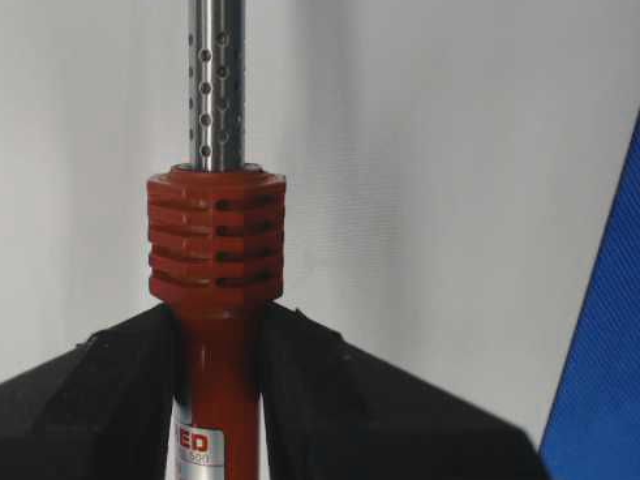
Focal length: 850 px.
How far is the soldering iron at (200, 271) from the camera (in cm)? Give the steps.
Actual size ≈ 2.4 cm
Edge pixels: (150, 271), (283, 271)
Size in pixels = 283 - 150 = 133 px
Distance = focal length × actual size / size in pixels = 850 × 2.4 / 133 = 15.3 cm
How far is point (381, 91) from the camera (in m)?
0.198
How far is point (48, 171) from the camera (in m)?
0.197
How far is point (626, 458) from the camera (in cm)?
27.1
